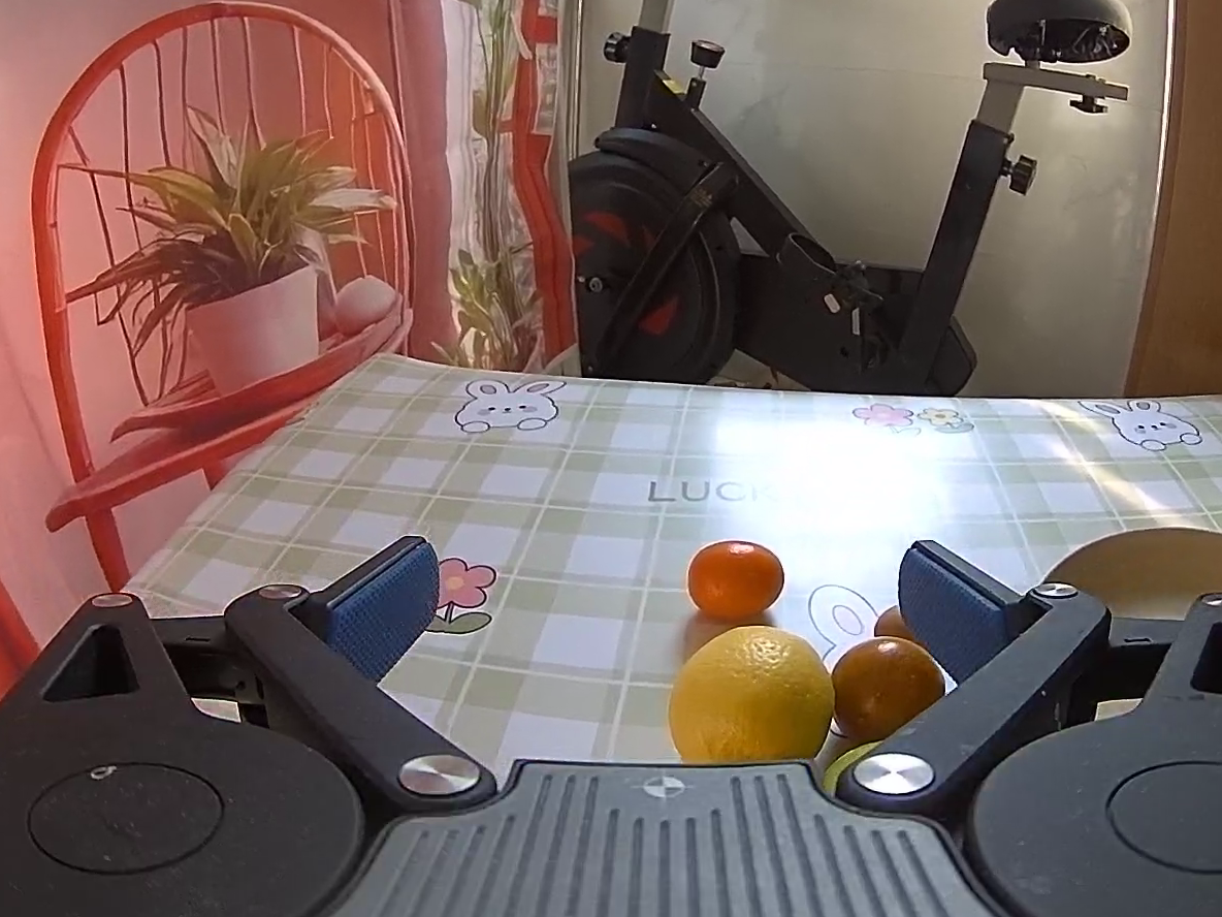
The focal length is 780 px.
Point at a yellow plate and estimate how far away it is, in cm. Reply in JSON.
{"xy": [1148, 573], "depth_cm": 30.8}
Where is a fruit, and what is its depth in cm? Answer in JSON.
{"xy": [752, 695], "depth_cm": 22.8}
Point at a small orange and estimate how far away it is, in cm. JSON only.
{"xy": [735, 578], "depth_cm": 31.6}
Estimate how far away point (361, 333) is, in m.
0.687
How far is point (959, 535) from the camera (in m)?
0.374
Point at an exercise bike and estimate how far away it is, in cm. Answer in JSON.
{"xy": [672, 294], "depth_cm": 128.2}
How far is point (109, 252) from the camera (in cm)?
45.5
